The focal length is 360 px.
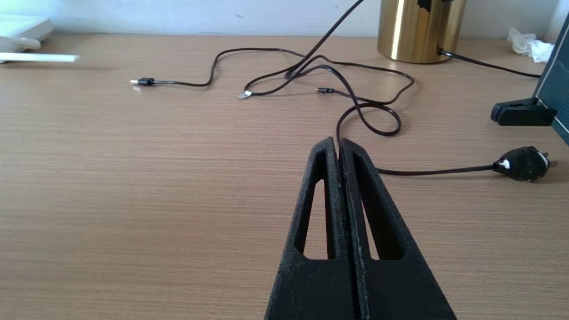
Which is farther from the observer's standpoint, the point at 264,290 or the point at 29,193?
the point at 29,193

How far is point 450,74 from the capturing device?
19.29 inches

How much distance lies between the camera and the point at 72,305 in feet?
0.803

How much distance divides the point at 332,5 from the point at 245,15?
14.6 cm

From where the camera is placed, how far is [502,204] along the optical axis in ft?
1.000

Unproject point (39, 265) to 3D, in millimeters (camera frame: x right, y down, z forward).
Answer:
(-179, 78, 271)

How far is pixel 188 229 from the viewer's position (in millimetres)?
293

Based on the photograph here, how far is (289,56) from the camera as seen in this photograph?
0.544 metres

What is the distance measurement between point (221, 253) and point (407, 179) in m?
0.183

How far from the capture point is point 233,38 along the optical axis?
60.3 centimetres

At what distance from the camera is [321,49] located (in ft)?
1.870

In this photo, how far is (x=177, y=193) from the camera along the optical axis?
32.6 cm

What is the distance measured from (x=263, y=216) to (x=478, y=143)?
0.805 feet

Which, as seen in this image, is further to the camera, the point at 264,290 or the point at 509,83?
the point at 509,83

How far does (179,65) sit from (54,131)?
0.611 ft

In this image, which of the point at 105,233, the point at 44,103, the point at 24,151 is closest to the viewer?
the point at 105,233

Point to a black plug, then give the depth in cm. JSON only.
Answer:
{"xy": [521, 163], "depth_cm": 32.3}

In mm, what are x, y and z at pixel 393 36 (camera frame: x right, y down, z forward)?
(161, -183, 523)
